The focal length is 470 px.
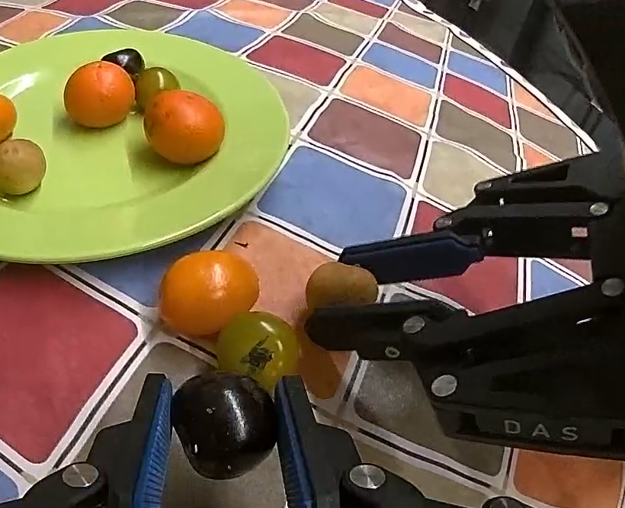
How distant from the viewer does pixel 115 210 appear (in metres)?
0.19

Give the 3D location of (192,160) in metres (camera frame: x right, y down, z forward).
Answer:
(-0.057, -0.046, 0.219)

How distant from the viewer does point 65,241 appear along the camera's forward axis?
6.50 inches

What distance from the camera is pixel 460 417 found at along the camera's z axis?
0.11 metres

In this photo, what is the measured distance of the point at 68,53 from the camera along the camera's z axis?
271 mm

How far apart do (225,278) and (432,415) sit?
9.8 cm

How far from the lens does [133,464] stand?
0.08 meters

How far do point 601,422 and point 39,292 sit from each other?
19.6 cm

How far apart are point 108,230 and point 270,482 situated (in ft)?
0.38

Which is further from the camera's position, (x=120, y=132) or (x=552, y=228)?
(x=120, y=132)

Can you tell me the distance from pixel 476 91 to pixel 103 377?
402 millimetres

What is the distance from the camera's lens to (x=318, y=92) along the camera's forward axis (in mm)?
325

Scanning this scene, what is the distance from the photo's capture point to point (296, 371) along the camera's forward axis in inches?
6.25

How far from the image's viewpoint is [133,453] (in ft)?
0.27

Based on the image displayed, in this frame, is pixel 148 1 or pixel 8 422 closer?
pixel 8 422

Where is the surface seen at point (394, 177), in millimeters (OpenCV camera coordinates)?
(50, -45, 275)

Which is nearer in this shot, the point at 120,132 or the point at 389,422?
the point at 389,422
